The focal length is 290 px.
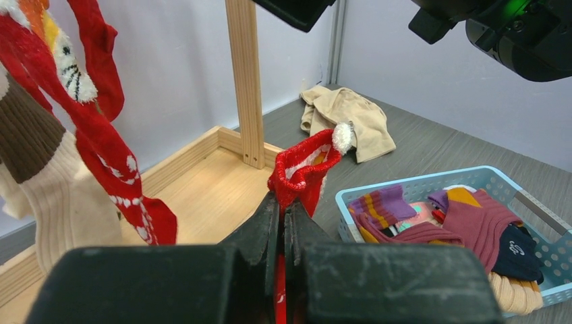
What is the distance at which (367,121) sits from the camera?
2.228ft

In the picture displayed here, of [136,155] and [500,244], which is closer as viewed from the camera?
[500,244]

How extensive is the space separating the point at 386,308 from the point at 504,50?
22.0cm

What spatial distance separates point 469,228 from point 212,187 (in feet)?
1.407

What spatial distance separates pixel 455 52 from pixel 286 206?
0.755 meters

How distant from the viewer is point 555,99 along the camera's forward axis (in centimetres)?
59.8

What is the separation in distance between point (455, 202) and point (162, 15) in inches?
22.97

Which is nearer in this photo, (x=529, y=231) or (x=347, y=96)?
(x=529, y=231)

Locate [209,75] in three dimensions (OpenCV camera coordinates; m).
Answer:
(-0.171, -0.197, 0.652)

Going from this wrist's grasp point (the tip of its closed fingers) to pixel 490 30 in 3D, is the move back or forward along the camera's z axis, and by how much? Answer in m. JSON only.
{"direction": "forward", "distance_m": 0.038}

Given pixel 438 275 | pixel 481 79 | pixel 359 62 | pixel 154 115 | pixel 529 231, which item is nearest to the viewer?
pixel 438 275

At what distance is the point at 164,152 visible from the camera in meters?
0.658

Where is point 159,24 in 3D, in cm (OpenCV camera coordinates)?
(-23.2, -25.6, 53.2)

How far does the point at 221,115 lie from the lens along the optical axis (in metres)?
0.726

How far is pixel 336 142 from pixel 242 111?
0.416 meters

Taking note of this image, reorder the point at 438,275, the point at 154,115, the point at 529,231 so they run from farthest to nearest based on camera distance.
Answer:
the point at 154,115 > the point at 529,231 > the point at 438,275

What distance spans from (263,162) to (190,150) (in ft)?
0.494

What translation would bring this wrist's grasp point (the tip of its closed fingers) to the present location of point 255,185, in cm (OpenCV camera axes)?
(-5.6, 2.5, 42.1)

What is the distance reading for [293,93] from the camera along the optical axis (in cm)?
87.8

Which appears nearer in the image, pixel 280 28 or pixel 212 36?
pixel 212 36

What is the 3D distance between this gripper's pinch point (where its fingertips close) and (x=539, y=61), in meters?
0.180

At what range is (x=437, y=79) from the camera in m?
0.746

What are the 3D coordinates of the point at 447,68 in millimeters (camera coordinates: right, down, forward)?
(402, -236, 717)

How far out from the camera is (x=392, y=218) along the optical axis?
44.8 cm

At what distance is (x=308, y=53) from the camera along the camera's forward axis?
0.859 meters

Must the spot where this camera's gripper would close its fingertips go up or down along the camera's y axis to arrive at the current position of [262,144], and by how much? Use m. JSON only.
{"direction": "up", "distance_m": 0.057}

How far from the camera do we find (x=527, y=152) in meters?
0.668
